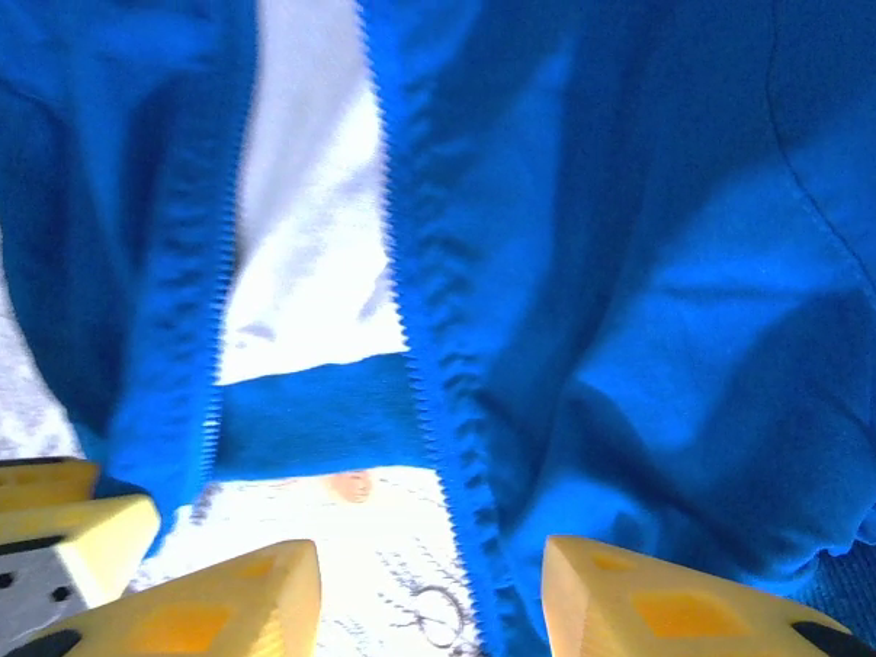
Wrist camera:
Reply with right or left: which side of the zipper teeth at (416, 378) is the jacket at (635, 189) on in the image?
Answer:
Right.
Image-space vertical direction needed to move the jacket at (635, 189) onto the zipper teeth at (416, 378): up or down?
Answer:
Down.
